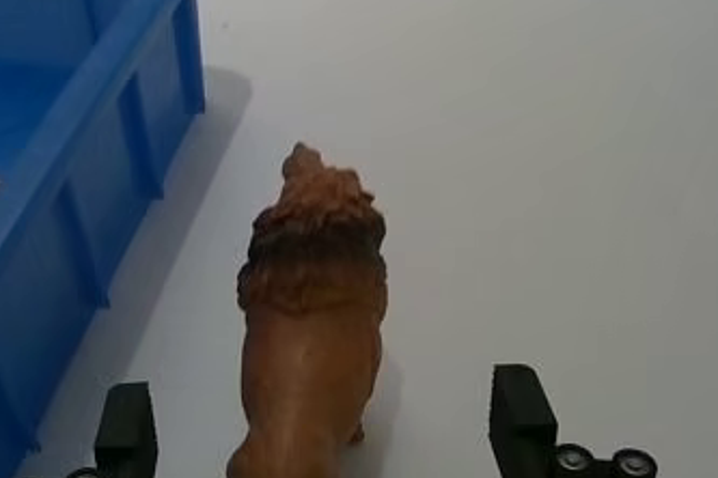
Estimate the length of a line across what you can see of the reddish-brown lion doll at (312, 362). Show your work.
Real size ~ 3.0 cm
Endpoints: (242, 359), (379, 366)
Apparent size = sqrt((379 - 242)**2 + (366 - 359)**2) = 137 px
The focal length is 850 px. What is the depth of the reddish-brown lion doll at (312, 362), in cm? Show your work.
Depth = focal length * real size / apparent size = 850 * 3.0 / 137 = 18.6 cm
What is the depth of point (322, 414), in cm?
17.1
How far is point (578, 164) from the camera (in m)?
0.294
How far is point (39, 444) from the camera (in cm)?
21.9
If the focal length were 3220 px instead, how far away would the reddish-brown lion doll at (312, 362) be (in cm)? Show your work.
Depth = focal length * real size / apparent size = 3220 * 3.0 / 137 = 70.5 cm
